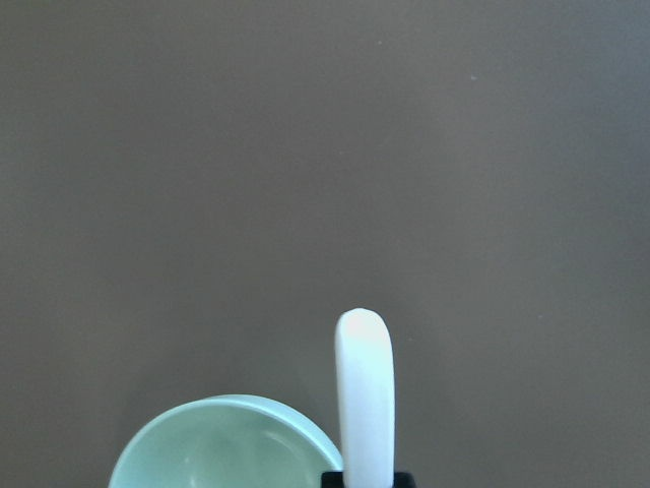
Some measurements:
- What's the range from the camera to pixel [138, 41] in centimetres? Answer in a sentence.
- It's 29.2 cm away.
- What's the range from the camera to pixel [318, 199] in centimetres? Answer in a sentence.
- It's 27.3 cm away.
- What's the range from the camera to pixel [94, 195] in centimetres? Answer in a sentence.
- It's 29.8 cm away.
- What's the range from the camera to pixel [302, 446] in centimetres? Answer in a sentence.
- It's 26.7 cm away.
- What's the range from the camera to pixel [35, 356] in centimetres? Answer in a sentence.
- It's 30.6 cm away.
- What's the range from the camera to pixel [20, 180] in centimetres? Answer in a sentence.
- It's 30.7 cm away.
